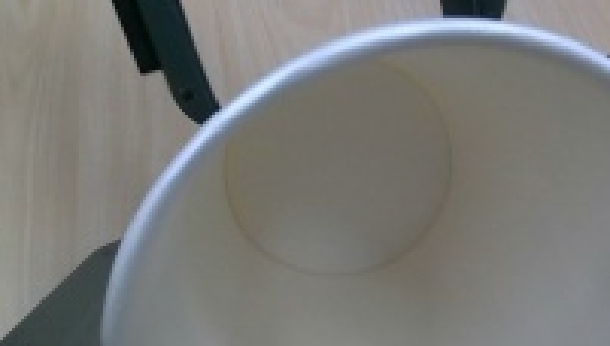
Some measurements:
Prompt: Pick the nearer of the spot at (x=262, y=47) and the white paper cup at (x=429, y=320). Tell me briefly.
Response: Closer: the white paper cup at (x=429, y=320)

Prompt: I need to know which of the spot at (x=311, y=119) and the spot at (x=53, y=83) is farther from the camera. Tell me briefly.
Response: The spot at (x=53, y=83), by depth.

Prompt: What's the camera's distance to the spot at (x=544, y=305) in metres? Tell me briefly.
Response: Around 0.100 m.

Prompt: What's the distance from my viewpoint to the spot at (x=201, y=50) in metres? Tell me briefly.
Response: It's 0.403 m away.

